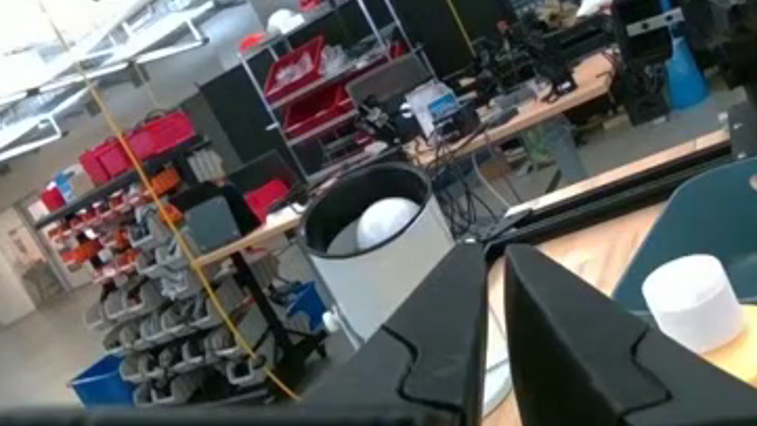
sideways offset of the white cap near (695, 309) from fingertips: 0.073 metres right
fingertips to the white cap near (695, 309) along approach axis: 0.091 metres
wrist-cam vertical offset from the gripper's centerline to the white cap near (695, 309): 0.063 metres down
